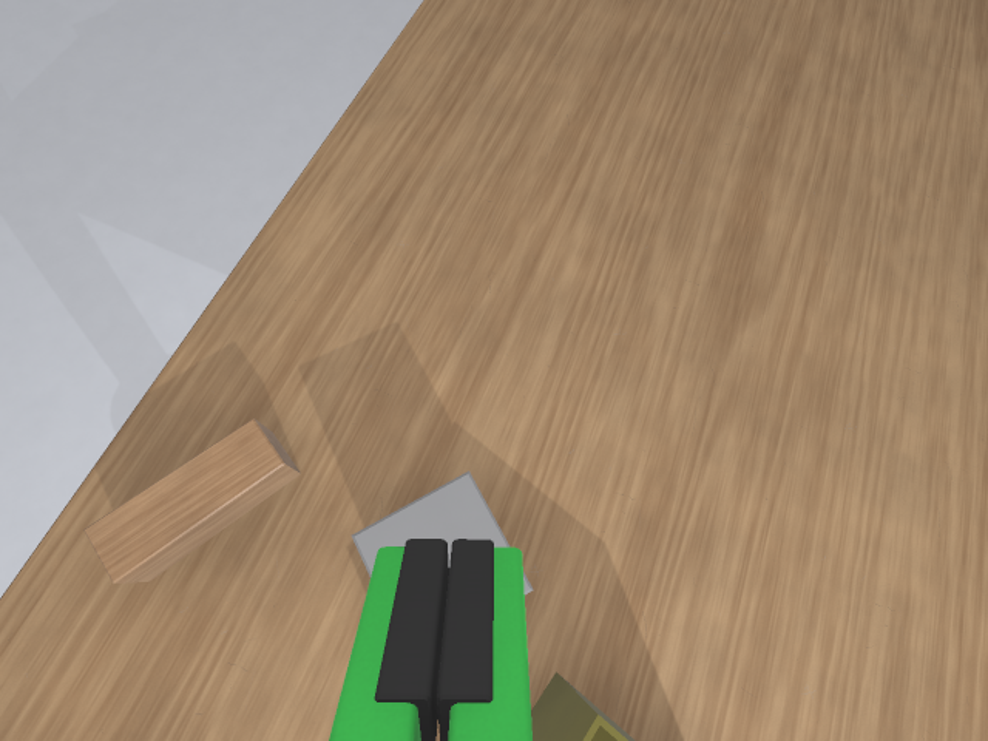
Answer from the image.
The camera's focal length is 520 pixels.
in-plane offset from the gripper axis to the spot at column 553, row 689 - Right: 4.0 cm, down: 17.0 cm
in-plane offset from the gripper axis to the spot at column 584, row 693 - Right: 5.8 cm, down: 18.4 cm
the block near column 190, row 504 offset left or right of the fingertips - Left: 14.2 cm
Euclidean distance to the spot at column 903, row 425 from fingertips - 36.1 cm
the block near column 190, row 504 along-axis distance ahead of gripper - 11.2 cm
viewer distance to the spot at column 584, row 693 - 27.6 cm
